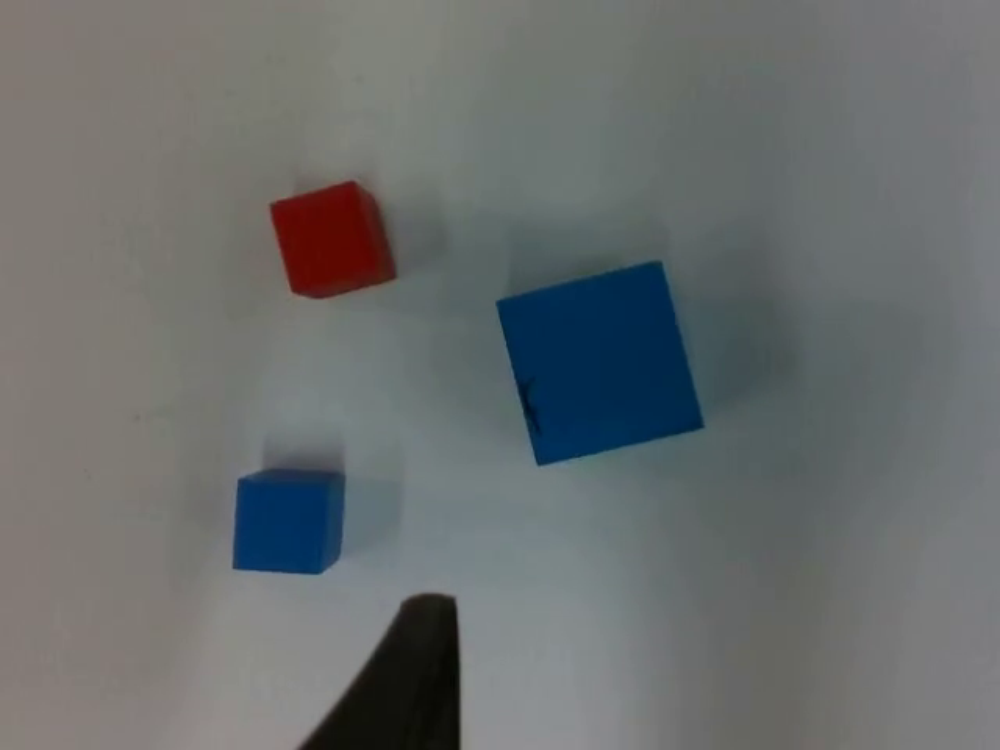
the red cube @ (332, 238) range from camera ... 12 inches
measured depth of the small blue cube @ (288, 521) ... 12 inches
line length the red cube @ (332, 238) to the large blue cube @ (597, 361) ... 4 inches
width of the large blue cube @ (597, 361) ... 2 inches
